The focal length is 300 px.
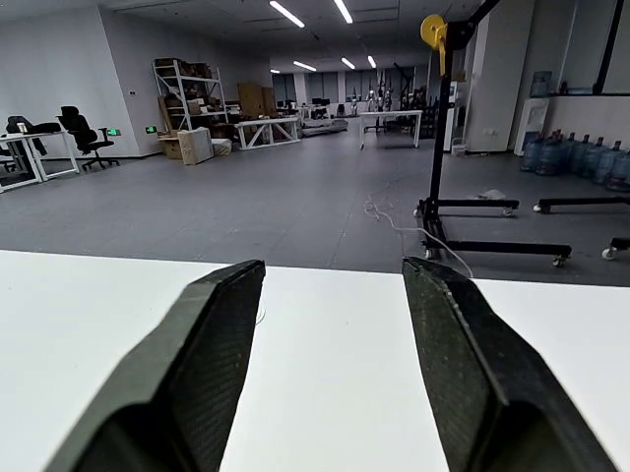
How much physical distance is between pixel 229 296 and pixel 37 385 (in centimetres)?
39.6

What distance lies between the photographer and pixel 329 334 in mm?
367

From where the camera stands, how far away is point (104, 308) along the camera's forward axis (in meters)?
0.436

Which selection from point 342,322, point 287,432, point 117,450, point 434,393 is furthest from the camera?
point 342,322

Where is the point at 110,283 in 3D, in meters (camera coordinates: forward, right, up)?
(0.494, -0.355, -0.055)

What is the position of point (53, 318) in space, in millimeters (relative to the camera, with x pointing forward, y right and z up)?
(419, -384, -96)

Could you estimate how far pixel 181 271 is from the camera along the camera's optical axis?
0.521 m

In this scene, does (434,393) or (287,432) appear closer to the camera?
(434,393)

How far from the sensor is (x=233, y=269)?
86 millimetres

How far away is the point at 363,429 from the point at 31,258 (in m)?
0.721

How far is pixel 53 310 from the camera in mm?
436

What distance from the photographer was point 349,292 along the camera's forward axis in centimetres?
44.6

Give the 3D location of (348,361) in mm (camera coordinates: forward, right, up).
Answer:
(330, 26, -123)

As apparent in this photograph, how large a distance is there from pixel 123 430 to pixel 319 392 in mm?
272

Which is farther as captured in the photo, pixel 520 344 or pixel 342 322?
pixel 342 322

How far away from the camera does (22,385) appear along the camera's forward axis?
316 mm

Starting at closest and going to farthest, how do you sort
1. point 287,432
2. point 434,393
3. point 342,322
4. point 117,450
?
1. point 117,450
2. point 434,393
3. point 287,432
4. point 342,322

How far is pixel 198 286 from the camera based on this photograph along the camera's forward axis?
0.237 ft

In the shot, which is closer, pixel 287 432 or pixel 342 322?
pixel 287 432

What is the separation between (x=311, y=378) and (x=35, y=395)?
28.6cm

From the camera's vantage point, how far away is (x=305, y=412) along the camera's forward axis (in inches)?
10.97

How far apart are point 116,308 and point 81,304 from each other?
0.205 feet
